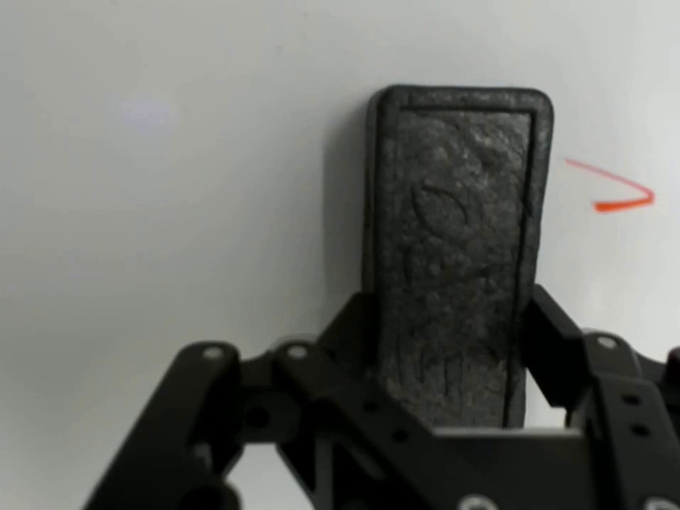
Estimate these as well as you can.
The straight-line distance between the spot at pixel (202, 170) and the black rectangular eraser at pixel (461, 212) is 0.087 m.
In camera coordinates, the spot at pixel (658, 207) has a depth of 0.180 m.
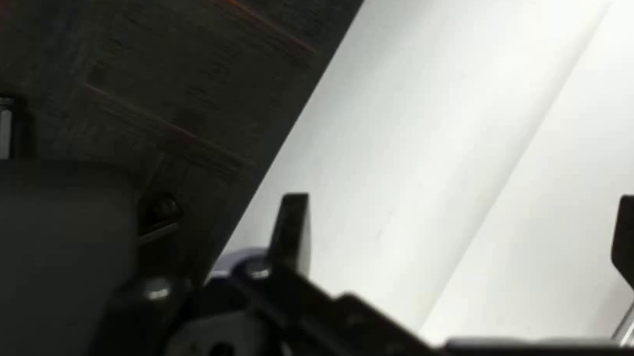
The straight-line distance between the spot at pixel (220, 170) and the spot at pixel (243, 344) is 1.181 m.
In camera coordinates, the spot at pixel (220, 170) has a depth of 1.277 m.
